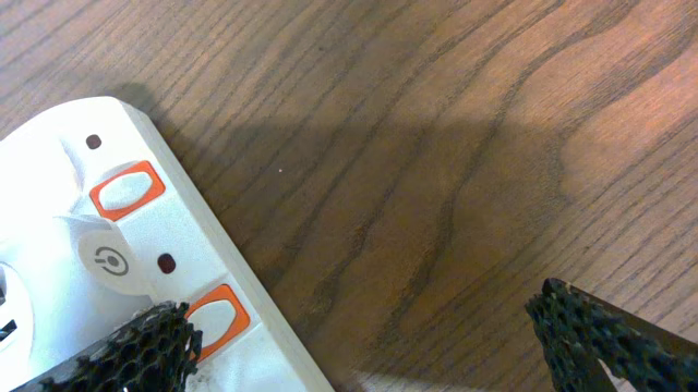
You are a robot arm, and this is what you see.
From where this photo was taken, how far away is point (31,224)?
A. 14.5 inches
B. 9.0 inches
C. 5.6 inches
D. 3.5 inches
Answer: D.
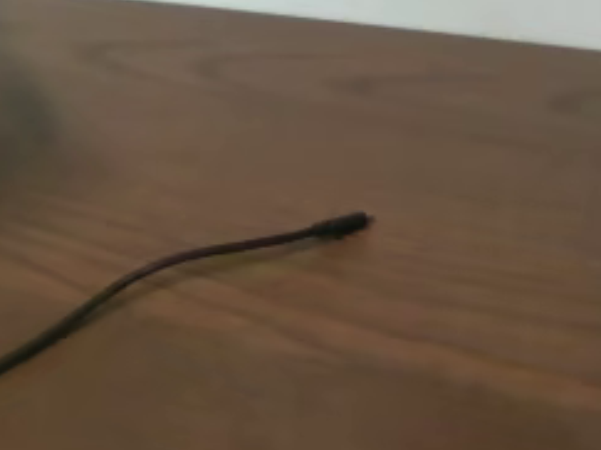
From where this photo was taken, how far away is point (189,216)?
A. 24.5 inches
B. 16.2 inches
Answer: B.
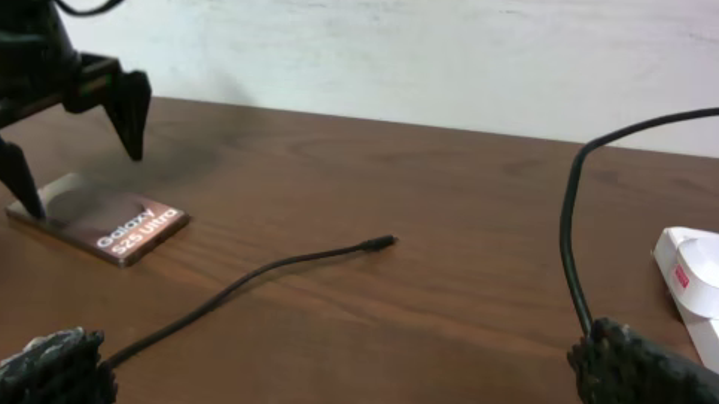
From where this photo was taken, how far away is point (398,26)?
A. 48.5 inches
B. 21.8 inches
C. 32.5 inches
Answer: B.
